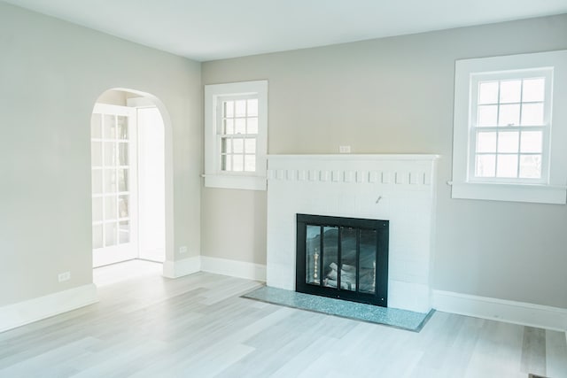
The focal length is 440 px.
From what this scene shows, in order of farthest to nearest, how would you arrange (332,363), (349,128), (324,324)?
(349,128) > (324,324) > (332,363)

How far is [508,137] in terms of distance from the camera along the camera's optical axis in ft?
13.7

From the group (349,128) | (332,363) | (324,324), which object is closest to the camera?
(332,363)

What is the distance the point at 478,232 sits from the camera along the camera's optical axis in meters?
4.28

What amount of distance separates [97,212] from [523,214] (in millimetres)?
5115

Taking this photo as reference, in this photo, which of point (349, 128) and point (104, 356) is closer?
point (104, 356)

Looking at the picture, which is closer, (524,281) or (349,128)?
(524,281)

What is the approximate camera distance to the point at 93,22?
430 centimetres

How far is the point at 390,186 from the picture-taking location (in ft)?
14.8

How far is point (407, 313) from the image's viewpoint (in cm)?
432

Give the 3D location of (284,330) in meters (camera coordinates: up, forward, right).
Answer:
(-1.24, 3.88, 0.01)

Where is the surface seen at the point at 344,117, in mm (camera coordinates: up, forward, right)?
(794, 4918, 671)

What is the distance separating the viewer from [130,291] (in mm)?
4973

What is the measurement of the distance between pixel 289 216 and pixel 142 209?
8.55 ft

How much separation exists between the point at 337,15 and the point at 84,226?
3211 millimetres

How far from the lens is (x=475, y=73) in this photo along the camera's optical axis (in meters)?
4.22

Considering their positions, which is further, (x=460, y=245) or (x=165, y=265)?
(x=165, y=265)

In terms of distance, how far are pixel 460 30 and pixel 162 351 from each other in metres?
3.92

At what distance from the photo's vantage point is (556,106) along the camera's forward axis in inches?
154

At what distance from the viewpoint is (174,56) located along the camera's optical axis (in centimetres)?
550

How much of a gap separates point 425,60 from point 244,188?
2.60 meters

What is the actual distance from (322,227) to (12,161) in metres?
3.03

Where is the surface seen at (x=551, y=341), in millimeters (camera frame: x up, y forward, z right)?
(-1267, 3695, 2228)
